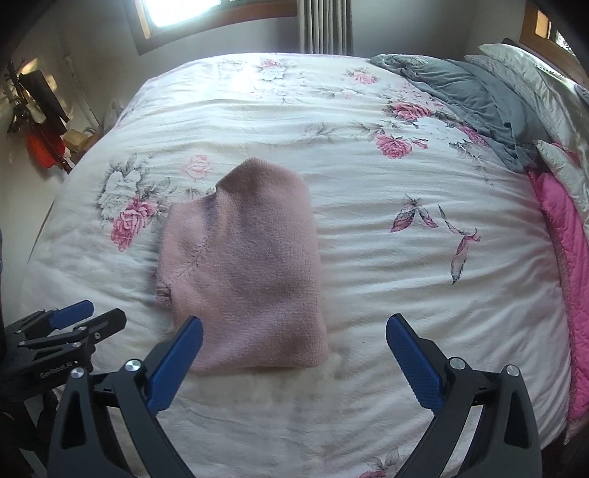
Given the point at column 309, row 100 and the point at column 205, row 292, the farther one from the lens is the point at column 309, row 100.
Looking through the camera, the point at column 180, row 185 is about 42.4 centimetres away.
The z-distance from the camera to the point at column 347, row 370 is 26.9 centimetres.
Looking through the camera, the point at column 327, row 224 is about 37.3 centimetres away.
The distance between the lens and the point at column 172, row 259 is 30.8 centimetres.
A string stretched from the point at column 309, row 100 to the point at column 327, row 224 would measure 43.4 centimetres.
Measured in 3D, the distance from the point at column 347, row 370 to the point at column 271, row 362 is 10.2 centimetres.
